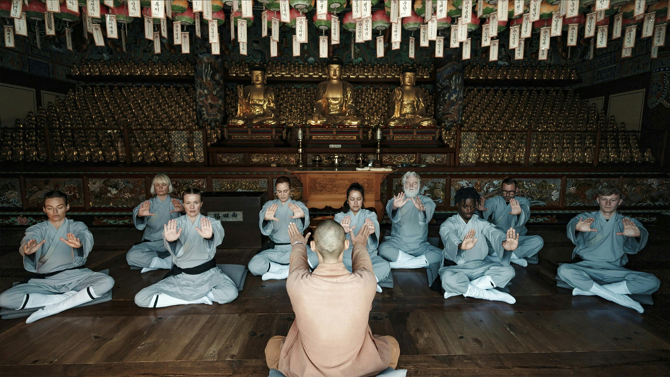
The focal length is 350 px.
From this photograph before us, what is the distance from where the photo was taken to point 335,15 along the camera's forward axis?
5.65 metres

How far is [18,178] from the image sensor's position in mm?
6312

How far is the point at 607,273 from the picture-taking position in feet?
11.5

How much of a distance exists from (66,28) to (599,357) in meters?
7.70

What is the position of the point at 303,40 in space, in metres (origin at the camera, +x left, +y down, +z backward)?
(0.43, -2.04, -4.81)

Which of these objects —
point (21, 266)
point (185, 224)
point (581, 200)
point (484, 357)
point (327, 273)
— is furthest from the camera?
point (581, 200)

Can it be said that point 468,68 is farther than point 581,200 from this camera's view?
Yes

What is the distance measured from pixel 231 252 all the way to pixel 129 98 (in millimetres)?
6533

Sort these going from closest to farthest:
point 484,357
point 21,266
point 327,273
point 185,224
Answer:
point 327,273 → point 484,357 → point 185,224 → point 21,266

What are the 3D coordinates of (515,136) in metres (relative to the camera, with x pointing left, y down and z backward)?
(-3.91, -1.13, -7.52)

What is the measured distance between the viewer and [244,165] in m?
7.45

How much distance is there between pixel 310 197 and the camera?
6.00 metres

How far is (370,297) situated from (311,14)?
28.6ft

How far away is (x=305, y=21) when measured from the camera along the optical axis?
4770 millimetres

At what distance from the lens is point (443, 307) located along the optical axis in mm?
3312

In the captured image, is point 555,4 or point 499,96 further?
point 499,96

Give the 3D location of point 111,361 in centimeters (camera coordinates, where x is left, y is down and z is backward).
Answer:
(159, 123, -247)

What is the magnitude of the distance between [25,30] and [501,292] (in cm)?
664

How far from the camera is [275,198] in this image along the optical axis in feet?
22.8

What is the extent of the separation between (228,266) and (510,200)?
336cm

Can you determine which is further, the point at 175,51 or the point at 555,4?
the point at 175,51

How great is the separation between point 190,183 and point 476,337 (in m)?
5.81

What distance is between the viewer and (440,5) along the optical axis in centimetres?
427
